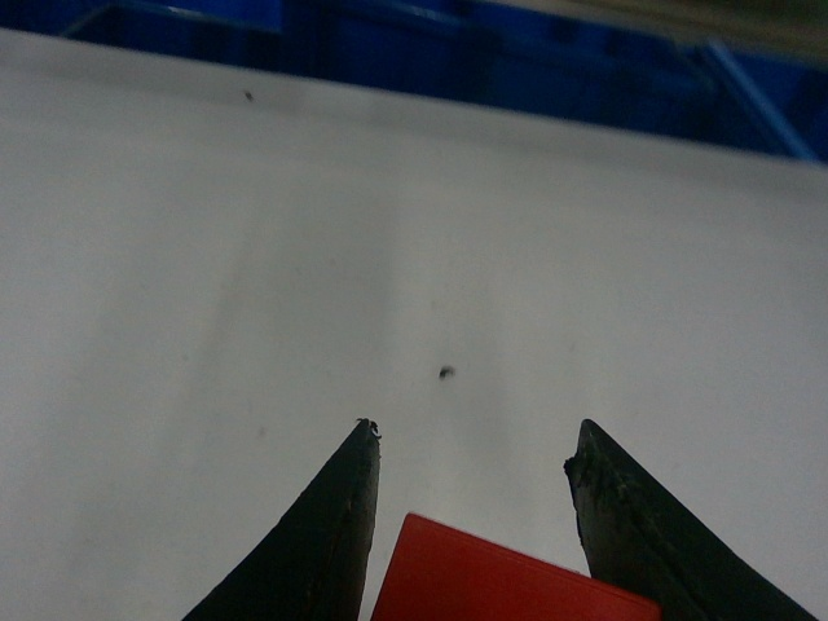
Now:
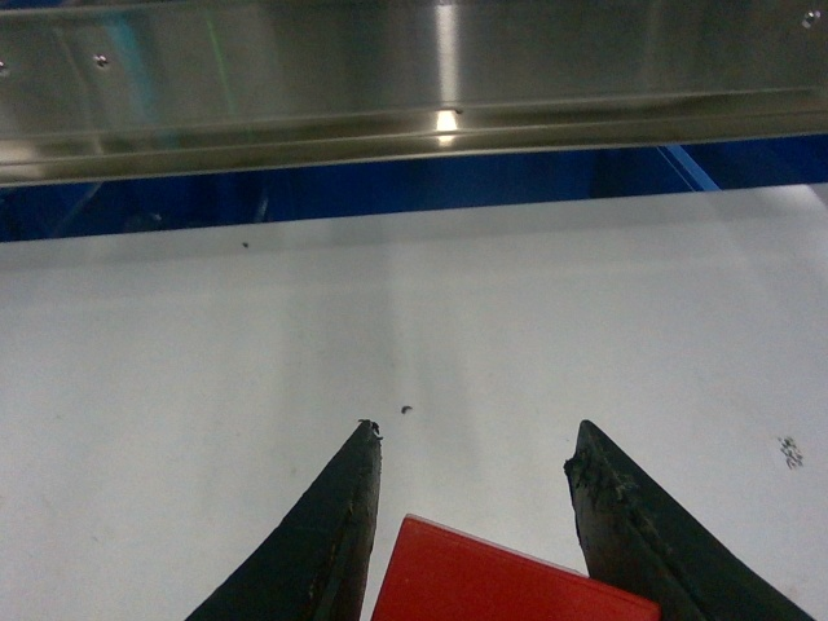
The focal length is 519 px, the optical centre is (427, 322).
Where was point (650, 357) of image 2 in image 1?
[780, 351]
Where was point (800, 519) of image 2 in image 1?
out of view
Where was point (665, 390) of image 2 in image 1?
[801, 402]
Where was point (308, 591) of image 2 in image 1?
on the gripper
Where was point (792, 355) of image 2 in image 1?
out of view
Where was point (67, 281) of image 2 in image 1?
out of view
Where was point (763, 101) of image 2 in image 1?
out of view
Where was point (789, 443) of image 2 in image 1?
out of view
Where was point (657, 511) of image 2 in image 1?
on the gripper
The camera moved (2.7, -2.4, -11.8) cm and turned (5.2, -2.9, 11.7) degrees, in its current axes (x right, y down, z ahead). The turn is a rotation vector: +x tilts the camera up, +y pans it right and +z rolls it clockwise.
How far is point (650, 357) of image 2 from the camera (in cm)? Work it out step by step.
Match in image 1: (780, 351)
Lens distortion: small
Without the rotation = (780, 351) rotated by (-5.2, 2.9, -11.7) degrees = (824, 322)
Parallax in x = 824 - 650 = 174 px
Pixels from centre = 824 - 427 = 397 px
Depth = (focal length * move right - pixels from centre * move ahead) / parallax = (519 * 2.7 - 397 * (-11.8)) / 174 = (1401.3 - (-4684.6)) / 174 = 6085.9 / 174 = 35.0 cm
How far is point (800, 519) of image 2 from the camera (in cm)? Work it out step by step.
Match in image 1: out of view, so can't triangulate
Estimated depth ~ 27.6 cm
